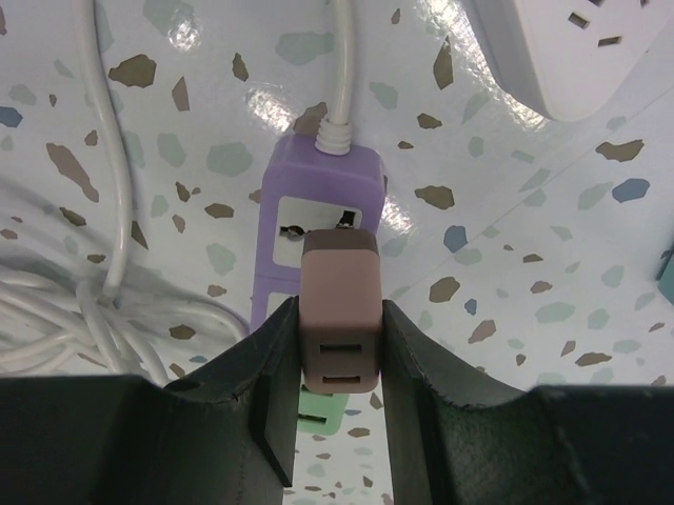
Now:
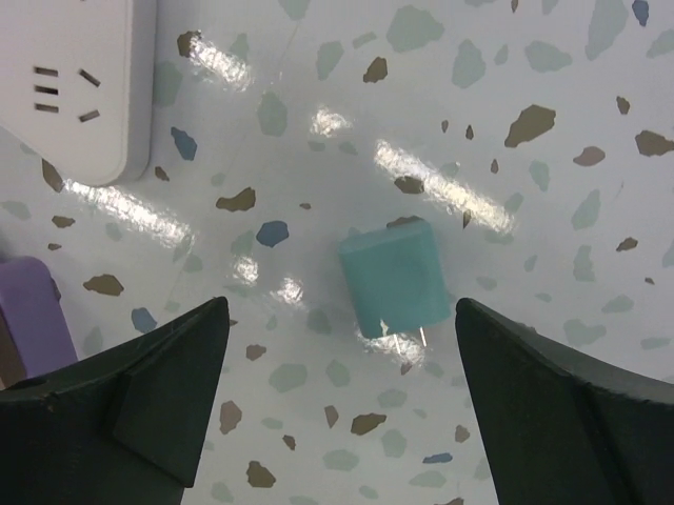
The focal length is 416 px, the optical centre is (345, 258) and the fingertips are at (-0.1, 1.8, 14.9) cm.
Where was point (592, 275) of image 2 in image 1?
out of view
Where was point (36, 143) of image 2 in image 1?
[541, 60]
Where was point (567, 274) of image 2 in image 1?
out of view
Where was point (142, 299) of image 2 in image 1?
[466, 218]
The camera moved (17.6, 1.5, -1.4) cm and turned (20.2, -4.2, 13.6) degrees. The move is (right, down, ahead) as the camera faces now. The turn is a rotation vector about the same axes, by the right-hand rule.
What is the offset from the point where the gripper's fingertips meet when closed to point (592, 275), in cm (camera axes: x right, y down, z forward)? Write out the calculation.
In image 1: out of view, so can't triangulate
Depth ≈ 20.4 cm
Right of the camera ≈ 12.3 cm
Down from the camera ≈ 0.8 cm
Offset = (right, down, depth) - fingertips = (12.3, 0.8, 20.4) - (-0.1, 1.8, 14.9) = (12.4, -1.0, 5.5) cm
Between the fingers? no
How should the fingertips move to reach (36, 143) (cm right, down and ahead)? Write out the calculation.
In image 1: (541, 60)
Lens distortion: small
Without the rotation = (541, 60) rotated by (-20.2, 4.2, -13.6) degrees = (523, 176)
Shift in x = 523 - 36 = 487 px
Pixels from centre = 523 - 345 = 178 px
Depth = (focal length * move right - pixels from centre * move ahead) / shift = (416 * 17.6 - 178 * (-1.4)) / 487 = (7321.6 - (-249.2)) / 487 = 7570.8 / 487 = 15.5 cm
Right of the camera ≈ -11.7 cm
Down from the camera ≈ -4.4 cm
Offset = (right, down, depth) - fingertips = (-11.7, -4.4, 15.5) - (-0.1, 1.8, 14.9) = (-11.6, -6.2, 0.6) cm
Between the fingers? no
